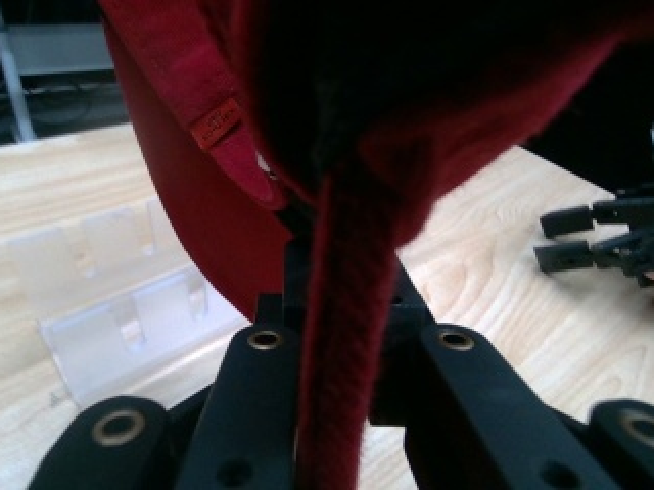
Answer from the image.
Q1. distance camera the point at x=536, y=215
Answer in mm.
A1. 460 millimeters

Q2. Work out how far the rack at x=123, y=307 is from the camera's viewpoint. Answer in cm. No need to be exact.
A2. 20 centimeters

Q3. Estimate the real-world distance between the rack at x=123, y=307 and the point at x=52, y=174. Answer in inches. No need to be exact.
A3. 9 inches

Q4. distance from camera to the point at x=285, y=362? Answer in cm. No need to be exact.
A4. 7 centimeters

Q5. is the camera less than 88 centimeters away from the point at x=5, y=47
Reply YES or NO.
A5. NO

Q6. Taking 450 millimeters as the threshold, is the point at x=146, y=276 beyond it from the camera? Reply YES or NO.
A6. NO

